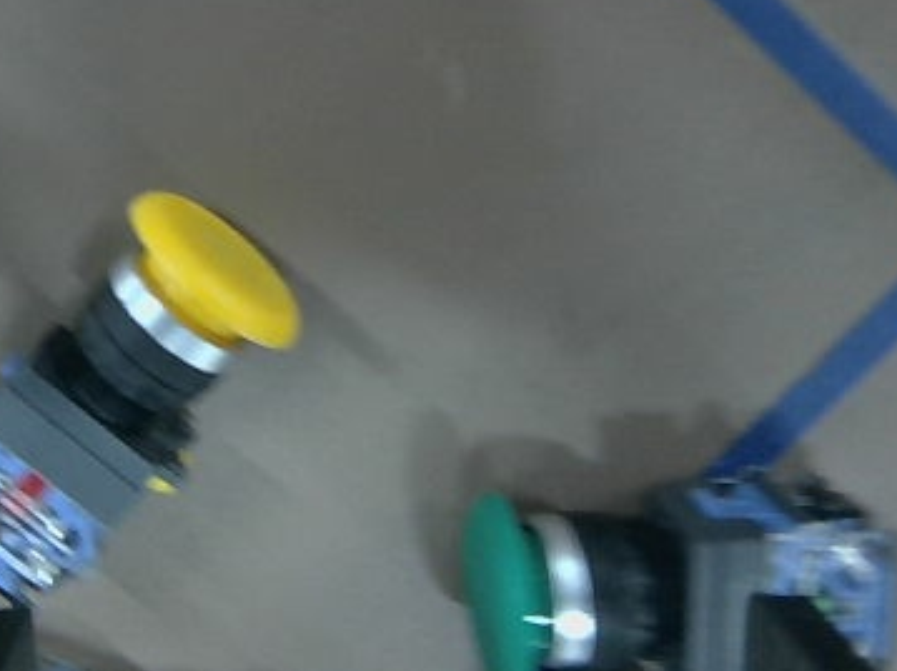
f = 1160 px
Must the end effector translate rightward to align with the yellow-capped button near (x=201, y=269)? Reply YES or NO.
NO
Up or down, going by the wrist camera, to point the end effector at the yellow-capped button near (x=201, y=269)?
up
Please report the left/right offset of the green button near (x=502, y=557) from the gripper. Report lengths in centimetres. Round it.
3 right
